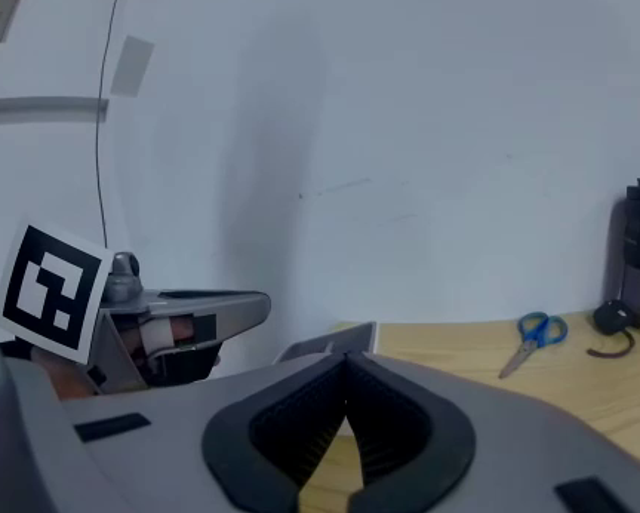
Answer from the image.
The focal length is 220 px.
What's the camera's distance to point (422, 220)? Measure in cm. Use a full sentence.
Looking through the camera, point (422, 220) is about 29.9 centimeters away.
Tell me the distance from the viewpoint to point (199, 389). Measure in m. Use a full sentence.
The distance between the lens and point (199, 389) is 0.070 meters.
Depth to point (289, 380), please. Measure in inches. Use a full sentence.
The range from the camera to point (289, 380) is 3.2 inches.
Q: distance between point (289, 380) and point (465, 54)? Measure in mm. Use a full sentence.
Between point (289, 380) and point (465, 54), the distance is 398 millimeters.
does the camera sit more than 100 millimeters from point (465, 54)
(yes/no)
yes
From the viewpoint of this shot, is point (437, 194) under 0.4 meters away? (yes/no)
yes
